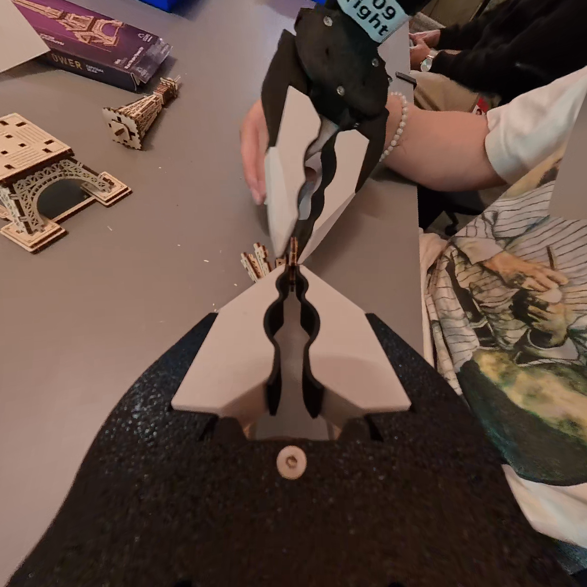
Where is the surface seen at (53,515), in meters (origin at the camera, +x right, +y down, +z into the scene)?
(-0.116, 0.107, 0.119)

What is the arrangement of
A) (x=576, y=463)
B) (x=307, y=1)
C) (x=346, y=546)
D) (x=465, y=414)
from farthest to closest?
(x=307, y=1)
(x=576, y=463)
(x=465, y=414)
(x=346, y=546)

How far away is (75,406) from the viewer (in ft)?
0.46

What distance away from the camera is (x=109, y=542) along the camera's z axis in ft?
0.13

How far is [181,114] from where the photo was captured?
0.865 feet

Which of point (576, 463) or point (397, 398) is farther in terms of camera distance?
point (576, 463)

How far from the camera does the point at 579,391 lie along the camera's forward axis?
0.19 m

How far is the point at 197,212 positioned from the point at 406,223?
0.23 m

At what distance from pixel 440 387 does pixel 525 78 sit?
132.0cm

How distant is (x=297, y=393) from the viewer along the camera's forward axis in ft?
0.58

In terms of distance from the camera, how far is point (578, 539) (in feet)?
0.70

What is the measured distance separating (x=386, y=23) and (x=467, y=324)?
0.845 ft

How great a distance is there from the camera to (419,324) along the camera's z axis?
0.23 m

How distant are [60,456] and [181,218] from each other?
6.77 inches

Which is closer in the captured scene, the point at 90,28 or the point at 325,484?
the point at 325,484

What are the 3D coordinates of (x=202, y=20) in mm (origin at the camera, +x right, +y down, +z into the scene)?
(-133, -399, 360)

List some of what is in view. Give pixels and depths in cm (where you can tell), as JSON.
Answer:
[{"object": "thin wooden strip", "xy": [291, 278]}, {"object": "purple kit box", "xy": [95, 41], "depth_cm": 24.8}, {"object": "grey table", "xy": [159, 301], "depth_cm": 17.6}]

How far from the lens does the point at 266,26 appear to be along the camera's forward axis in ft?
1.34
